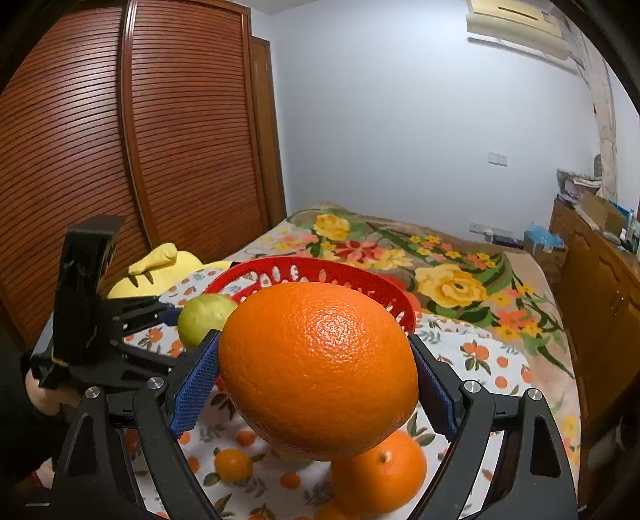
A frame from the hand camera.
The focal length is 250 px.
Range to pixel [468, 85], in cm? Answer: 120 cm
From this vantage point, how far off is pixel [291, 104], in cm? Answer: 196 cm
Identify the one closer to the camera: pixel [443, 92] or pixel [313, 470]. Answer: pixel [313, 470]
Does the gap between the lens and pixel [225, 254] exceed 300 cm? Return a boolean. Answer: false
What's the distance from my viewpoint to pixel [323, 199], in cm? Answer: 235 cm
What's the depth to pixel [423, 95], in cm? Answer: 143 cm
